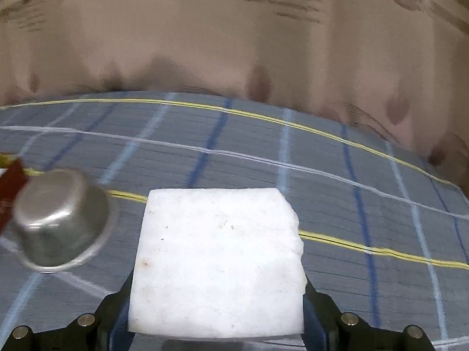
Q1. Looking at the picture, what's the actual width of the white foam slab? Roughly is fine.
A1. 7 centimeters

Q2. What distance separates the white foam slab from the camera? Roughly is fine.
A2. Looks like 10 centimeters.

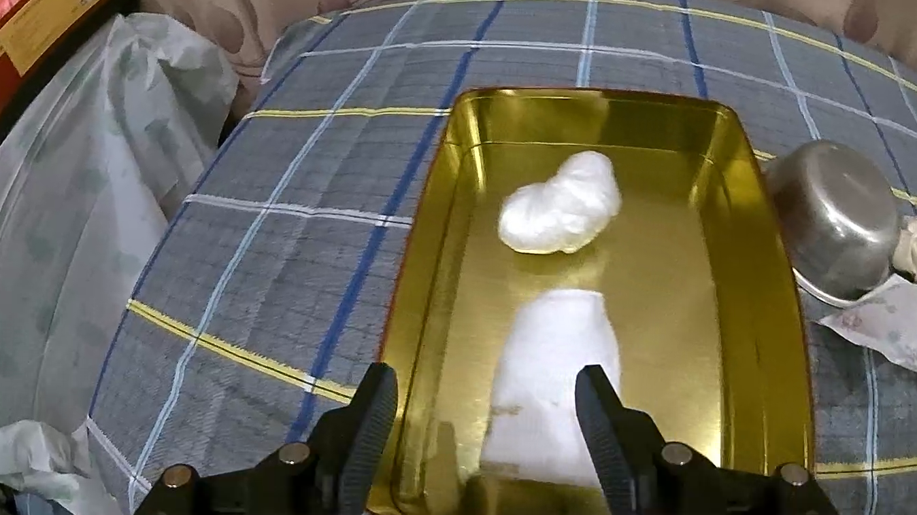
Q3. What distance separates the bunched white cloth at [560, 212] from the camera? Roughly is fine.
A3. Looks like 20 centimeters.

